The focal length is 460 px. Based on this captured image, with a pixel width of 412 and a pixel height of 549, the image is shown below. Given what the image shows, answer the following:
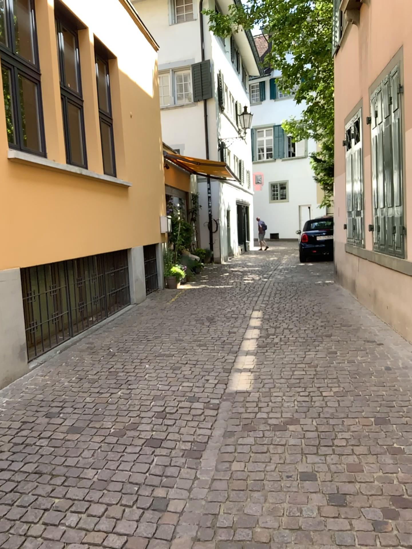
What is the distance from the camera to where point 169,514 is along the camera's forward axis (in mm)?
2262

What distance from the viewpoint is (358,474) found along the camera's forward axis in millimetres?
2496

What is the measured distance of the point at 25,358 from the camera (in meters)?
4.40

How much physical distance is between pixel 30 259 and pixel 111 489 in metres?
2.68

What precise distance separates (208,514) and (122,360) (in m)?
2.57

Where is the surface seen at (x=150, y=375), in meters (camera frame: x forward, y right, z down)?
(4.23, -0.52, 0.94)

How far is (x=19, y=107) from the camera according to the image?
4305 mm

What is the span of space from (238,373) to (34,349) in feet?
7.19

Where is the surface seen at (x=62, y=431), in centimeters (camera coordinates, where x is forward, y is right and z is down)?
(317, -100, 109)

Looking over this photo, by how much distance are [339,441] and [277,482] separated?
584 millimetres

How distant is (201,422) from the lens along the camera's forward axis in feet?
10.7

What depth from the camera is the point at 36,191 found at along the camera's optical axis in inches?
179

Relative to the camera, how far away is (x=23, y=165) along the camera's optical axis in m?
4.41

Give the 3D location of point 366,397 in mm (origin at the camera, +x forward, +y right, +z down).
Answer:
(3486, 1213, 939)

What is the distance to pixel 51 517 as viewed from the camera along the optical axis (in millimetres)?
2270

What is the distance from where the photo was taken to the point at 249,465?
2670 mm

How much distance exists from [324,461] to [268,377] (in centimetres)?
145
